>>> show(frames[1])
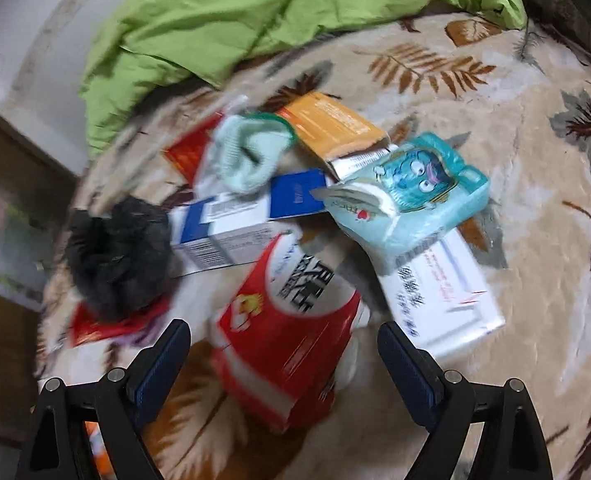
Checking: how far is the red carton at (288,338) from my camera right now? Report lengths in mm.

109 mm

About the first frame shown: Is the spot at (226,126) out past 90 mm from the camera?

Yes

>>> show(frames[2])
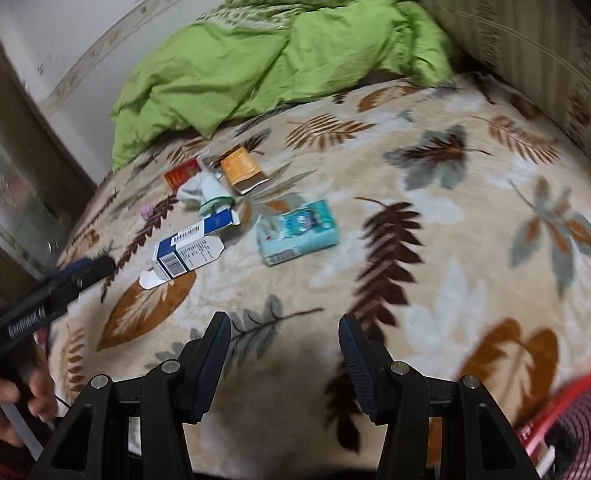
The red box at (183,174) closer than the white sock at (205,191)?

No

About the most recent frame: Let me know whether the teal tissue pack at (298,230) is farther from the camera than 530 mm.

No

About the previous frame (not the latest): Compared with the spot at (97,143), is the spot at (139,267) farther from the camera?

No

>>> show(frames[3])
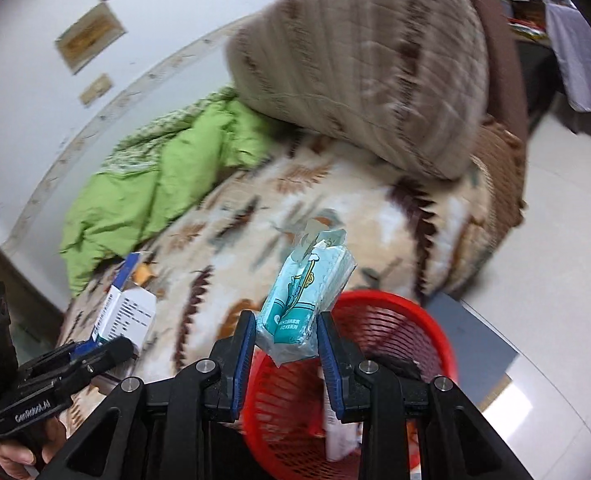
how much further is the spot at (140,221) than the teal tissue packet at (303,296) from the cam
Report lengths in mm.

637 mm

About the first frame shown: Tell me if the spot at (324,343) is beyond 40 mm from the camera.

Yes

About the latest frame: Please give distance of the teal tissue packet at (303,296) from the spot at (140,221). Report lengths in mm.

839 mm

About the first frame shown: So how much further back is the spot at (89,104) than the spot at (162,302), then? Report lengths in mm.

245 mm

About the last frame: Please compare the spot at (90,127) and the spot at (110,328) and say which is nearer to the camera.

The spot at (110,328)

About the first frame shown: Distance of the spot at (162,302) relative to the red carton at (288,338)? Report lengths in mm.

116 mm

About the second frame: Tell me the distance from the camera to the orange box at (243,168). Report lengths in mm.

358 mm

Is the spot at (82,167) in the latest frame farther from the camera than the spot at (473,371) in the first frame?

Yes

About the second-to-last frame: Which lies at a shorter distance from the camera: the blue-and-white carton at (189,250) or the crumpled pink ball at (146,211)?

The blue-and-white carton

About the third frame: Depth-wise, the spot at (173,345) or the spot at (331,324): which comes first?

The spot at (331,324)

